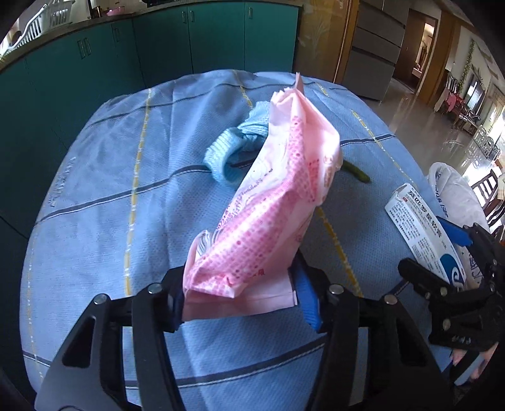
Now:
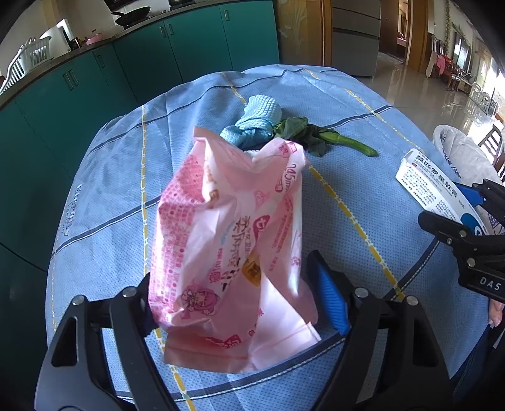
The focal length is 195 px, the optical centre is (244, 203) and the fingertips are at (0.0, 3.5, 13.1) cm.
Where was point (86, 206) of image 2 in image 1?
[77, 181]
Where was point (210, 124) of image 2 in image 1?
[213, 121]
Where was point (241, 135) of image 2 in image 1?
[242, 139]
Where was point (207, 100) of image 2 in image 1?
[214, 96]
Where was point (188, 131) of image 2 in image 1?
[190, 123]
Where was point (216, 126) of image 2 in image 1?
[219, 125]
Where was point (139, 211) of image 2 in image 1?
[129, 196]
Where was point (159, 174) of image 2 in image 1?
[154, 162]
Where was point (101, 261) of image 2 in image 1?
[84, 239]
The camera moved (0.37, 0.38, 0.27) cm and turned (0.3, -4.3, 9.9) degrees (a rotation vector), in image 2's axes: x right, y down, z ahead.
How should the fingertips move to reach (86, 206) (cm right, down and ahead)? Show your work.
In image 1: (77, 181)
Lens distortion: too large to triangulate
Depth ≈ 18.1 cm
Right of the camera ≈ -19.4 cm
Down from the camera ≈ 0.4 cm
Offset = (right, down, depth) - fingertips = (-19.4, 0.4, 18.1) - (0.0, 3.5, 13.1) = (-19.4, -3.1, 5.0) cm
Is that point where the fingertips would close? no
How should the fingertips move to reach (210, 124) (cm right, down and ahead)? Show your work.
In image 1: (213, 121)
Lens distortion: small
Without the rotation = (213, 121) rotated by (-0.3, 4.3, -9.9) degrees = (215, 128)
Disparity in x = 215 - 210 = 5 px, too small to triangulate
Depth ≈ 20.9 cm
Right of the camera ≈ -3.9 cm
Down from the camera ≈ -9.1 cm
Offset = (right, down, depth) - fingertips = (-3.9, -9.1, 20.9) - (0.0, 3.5, 13.1) = (-3.9, -12.6, 7.8) cm
Is that point where the fingertips would close? no
